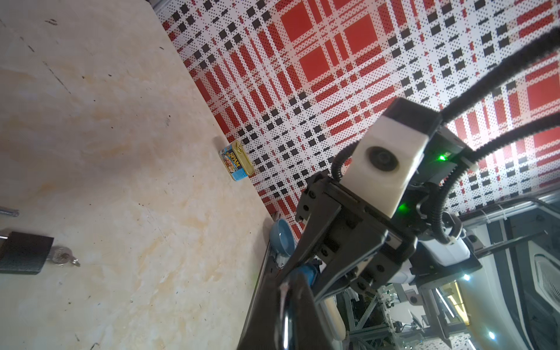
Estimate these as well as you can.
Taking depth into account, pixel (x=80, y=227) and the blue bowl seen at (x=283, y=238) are 49.1 cm apart.
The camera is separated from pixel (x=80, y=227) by 22.7 cm.
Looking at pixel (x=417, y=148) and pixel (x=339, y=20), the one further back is pixel (x=339, y=20).
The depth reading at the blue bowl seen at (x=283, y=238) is 63.6 cm.
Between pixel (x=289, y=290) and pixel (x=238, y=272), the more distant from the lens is pixel (x=238, y=272).
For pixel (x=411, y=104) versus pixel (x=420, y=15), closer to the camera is pixel (x=411, y=104).
